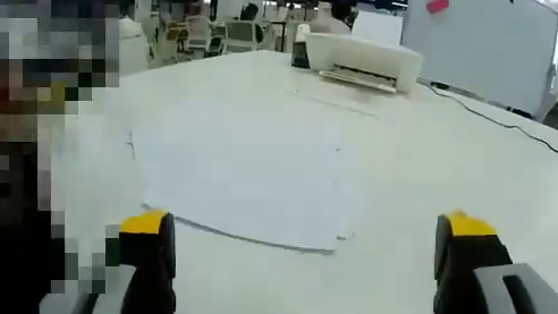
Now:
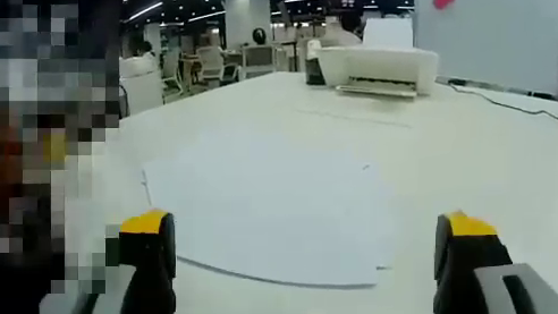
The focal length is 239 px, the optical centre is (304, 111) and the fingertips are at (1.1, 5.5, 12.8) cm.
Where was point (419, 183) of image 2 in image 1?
[387, 171]
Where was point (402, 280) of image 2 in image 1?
[362, 252]
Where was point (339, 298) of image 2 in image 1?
[302, 260]
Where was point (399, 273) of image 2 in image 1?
[360, 246]
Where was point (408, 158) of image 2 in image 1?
[380, 147]
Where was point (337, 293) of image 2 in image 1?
[300, 256]
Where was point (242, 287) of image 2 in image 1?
[216, 243]
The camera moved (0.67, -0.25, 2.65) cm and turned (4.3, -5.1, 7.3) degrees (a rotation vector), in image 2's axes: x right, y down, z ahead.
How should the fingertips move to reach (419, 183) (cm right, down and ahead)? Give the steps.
Same point in image 1: (387, 171)
Lens distortion: too large to triangulate
Estimated depth ≈ 28.0 cm
Right of the camera ≈ 15.1 cm
Down from the camera ≈ 9.5 cm
From the fingertips = (right, down, depth) − fingertips = (15.1, 9.5, 28.0) − (1.1, 5.5, 12.8) = (14.0, 4.0, 15.2) cm
Is that point where the fingertips would close? no
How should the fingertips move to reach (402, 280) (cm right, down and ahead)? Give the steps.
Same point in image 1: (362, 252)
Lens distortion: too large to triangulate
Estimated depth ≈ 14.6 cm
Right of the camera ≈ 7.9 cm
Down from the camera ≈ 13.8 cm
From the fingertips = (right, down, depth) − fingertips = (7.9, 13.8, 14.6) − (1.1, 5.5, 12.8) = (6.8, 8.3, 1.8) cm
Is that point where the fingertips would close? no
